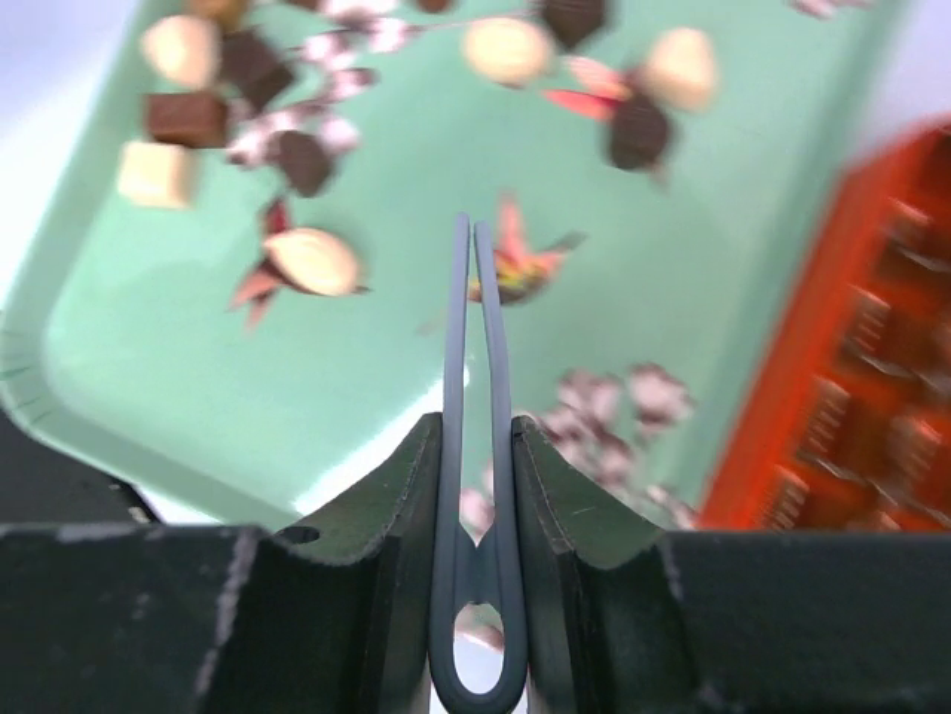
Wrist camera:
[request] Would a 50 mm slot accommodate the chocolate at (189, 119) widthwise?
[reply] yes
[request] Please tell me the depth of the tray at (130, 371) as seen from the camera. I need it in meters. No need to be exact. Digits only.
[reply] 0.26
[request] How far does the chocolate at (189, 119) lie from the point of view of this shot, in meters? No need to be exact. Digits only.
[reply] 0.25
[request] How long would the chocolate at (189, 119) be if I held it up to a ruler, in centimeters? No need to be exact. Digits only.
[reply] 3
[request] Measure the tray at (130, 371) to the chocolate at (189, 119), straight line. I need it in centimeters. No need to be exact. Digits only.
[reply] 11
